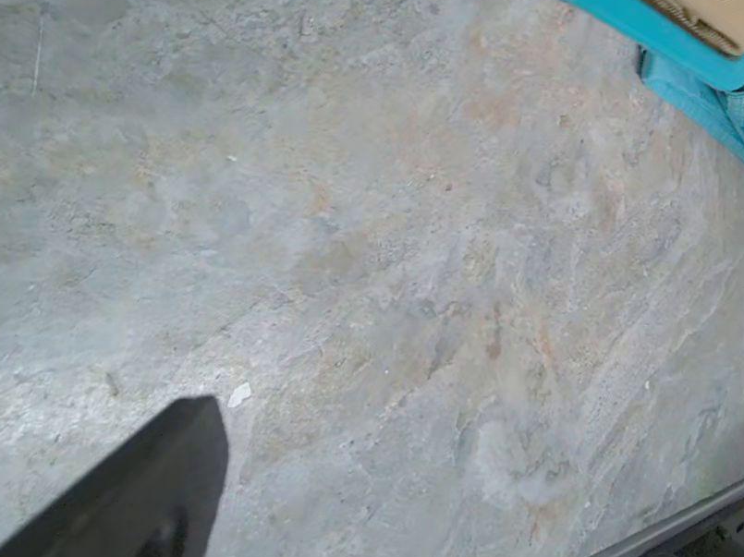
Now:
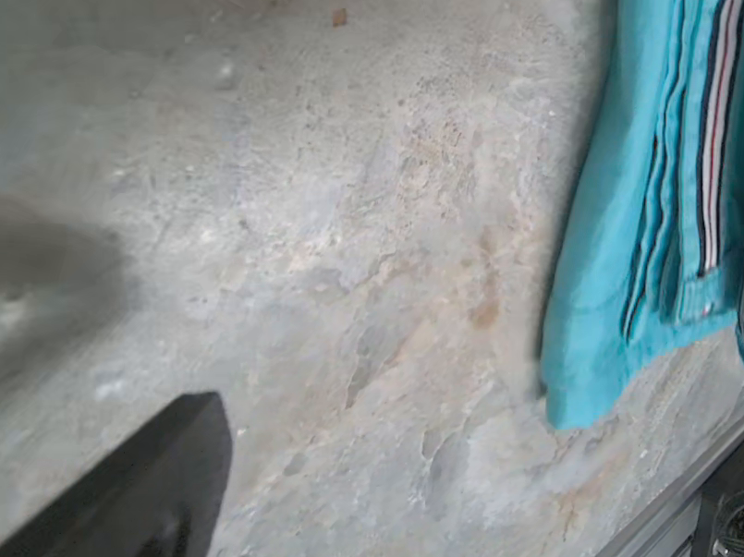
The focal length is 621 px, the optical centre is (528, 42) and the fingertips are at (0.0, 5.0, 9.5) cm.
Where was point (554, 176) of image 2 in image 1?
[534, 280]
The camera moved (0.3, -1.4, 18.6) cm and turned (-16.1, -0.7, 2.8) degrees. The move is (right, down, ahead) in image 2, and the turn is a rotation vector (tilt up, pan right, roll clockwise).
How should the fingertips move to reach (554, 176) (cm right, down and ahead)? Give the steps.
In image 1: (534, 280)
Lens distortion: small, but non-square pixels can throw off triangulation
Estimated depth ≈ 17.9 cm
Right of the camera ≈ 0.7 cm
Down from the camera ≈ 3.6 cm
From the fingertips = (right, down, depth) - fingertips = (0.7, 3.6, 17.9) - (0.0, 5.0, 9.5) = (0.7, -1.4, 8.4) cm
Would closing now pinch that exact spot? no
